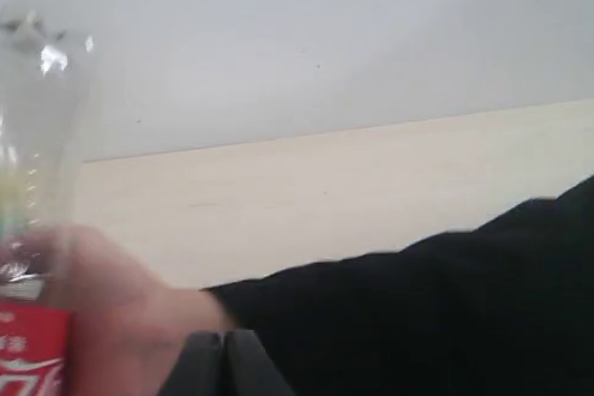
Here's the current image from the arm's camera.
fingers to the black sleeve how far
Around 9.7 cm
